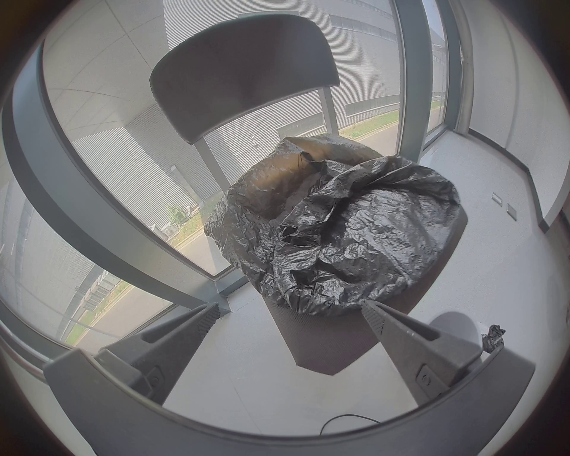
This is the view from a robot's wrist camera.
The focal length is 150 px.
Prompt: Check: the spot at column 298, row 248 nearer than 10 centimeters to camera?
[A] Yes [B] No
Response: [B] No

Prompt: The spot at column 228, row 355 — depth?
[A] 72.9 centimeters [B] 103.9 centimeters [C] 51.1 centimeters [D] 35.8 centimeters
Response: [C] 51.1 centimeters

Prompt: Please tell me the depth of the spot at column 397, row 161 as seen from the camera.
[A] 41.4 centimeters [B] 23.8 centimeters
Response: [B] 23.8 centimeters

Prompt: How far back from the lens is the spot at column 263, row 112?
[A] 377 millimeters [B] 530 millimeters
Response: [B] 530 millimeters

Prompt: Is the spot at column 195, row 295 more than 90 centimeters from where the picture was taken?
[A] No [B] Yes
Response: [A] No

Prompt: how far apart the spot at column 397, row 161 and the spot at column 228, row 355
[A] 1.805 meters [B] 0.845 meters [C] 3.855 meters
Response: [B] 0.845 meters

